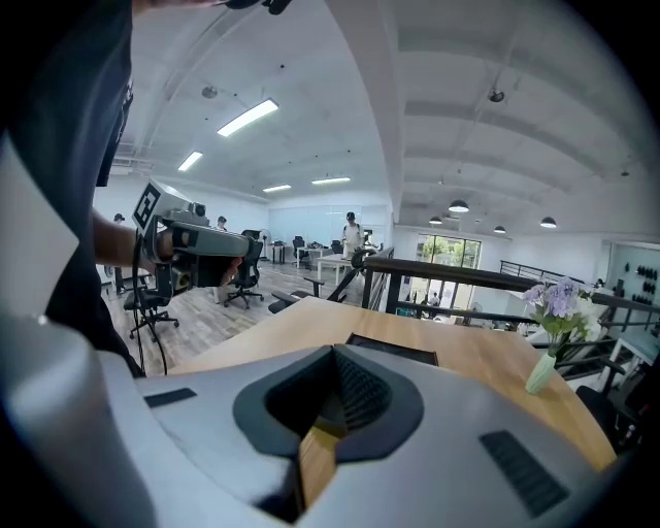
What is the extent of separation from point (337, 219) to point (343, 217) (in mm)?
236

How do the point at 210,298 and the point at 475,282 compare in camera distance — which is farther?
the point at 210,298

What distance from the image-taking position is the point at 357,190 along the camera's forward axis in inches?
203.08

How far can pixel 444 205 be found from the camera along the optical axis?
5.513 m

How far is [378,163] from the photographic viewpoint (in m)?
4.213

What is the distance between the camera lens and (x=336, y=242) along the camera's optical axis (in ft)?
16.499

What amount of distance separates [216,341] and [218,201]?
16.945ft

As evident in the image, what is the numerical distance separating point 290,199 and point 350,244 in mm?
4048

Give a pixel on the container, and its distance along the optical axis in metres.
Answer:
(393, 350), 0.379 metres

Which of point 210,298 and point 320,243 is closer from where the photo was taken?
point 210,298

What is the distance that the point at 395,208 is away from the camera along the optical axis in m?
4.399

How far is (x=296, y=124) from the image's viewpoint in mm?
2715

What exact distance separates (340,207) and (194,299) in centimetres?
501.8

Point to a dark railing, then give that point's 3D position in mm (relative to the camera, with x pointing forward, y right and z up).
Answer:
(465,273), at (642, 667, -34)

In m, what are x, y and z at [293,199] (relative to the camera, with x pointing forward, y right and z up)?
(5.710, -1.549, 2.653)

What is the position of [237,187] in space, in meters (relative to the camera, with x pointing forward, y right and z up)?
(4.875, -3.537, 2.975)

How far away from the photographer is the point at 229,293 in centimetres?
249.0

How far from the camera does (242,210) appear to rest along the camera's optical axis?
17.322 feet

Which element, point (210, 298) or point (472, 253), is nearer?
point (210, 298)
